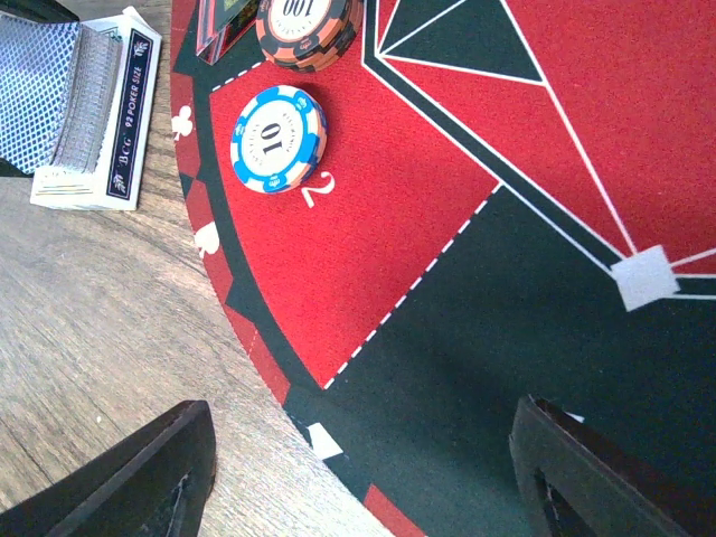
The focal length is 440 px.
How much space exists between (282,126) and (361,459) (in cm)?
11.7

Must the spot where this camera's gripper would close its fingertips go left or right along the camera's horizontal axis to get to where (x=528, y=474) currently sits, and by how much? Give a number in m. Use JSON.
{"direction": "right", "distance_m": 0.033}

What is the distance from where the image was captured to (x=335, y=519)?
0.476ft

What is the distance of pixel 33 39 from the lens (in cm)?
18.9

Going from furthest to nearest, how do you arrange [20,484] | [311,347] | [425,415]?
[20,484] → [311,347] → [425,415]

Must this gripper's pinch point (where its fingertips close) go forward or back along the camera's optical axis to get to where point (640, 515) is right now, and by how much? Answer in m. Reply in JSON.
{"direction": "back", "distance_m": 0.041}

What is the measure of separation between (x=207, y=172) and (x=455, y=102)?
0.358ft

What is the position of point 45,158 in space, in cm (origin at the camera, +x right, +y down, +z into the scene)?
(-13.4, -4.8, 18.7)

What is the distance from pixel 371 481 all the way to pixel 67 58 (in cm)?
20.9

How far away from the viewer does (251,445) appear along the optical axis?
0.165 meters

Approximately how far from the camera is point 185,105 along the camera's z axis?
0.658 feet

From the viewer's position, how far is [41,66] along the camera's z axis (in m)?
0.188

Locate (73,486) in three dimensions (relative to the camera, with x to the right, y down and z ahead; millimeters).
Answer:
(-38, 30, 59)

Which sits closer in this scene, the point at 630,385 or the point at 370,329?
the point at 630,385

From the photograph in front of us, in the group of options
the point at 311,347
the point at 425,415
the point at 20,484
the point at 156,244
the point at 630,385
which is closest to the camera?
the point at 630,385

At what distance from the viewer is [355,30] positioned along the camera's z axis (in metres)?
0.156

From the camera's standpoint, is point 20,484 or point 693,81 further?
point 20,484

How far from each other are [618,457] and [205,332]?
0.155 meters

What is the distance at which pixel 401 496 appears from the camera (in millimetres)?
133

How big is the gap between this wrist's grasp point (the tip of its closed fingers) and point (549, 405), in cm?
3.9

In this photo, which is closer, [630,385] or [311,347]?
[630,385]

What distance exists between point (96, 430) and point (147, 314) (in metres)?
0.065

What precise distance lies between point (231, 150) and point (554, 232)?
130mm

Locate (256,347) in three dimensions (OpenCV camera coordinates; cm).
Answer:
(-3.8, 3.0, 16.6)

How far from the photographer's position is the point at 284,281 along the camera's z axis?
163mm

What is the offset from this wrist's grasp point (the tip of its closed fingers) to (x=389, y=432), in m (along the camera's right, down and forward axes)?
(0.009, 0.017, 0.042)

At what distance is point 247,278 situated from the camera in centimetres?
17.1
